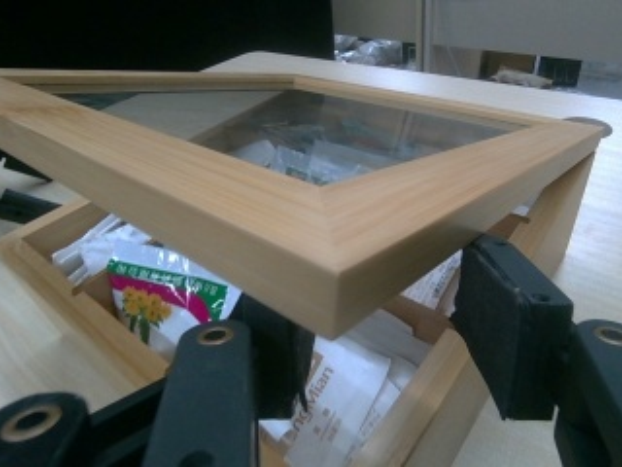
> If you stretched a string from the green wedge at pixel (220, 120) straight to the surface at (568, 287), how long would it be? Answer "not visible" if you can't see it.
not visible
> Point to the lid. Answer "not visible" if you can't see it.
(259, 207)
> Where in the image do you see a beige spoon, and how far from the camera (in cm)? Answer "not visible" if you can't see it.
not visible
